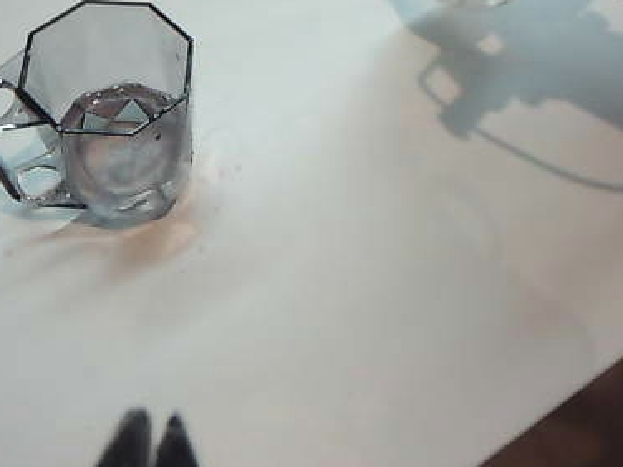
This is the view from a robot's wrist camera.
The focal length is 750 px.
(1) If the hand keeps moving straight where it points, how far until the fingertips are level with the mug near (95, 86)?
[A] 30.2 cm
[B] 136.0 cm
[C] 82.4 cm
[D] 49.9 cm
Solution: A
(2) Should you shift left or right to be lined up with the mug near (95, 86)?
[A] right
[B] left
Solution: B
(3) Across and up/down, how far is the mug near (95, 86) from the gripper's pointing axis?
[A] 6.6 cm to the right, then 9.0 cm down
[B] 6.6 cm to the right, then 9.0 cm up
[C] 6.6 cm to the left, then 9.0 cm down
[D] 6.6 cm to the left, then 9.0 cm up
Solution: C
